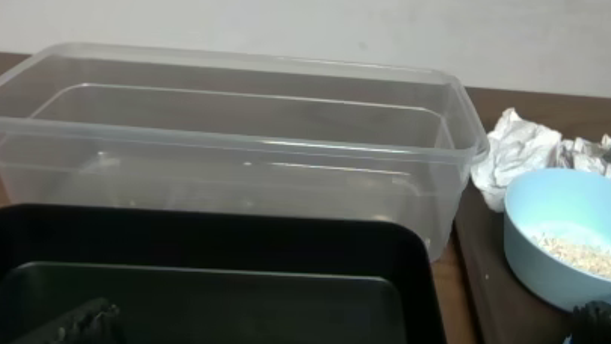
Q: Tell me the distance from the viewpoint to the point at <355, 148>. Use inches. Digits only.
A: 10.9
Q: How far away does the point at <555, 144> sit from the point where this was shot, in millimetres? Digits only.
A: 400
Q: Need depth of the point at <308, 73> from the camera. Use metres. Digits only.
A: 0.392
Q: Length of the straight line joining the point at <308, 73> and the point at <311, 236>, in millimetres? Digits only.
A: 141
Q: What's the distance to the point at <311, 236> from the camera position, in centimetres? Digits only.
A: 31.7
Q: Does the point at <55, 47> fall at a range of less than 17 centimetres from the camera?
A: nope
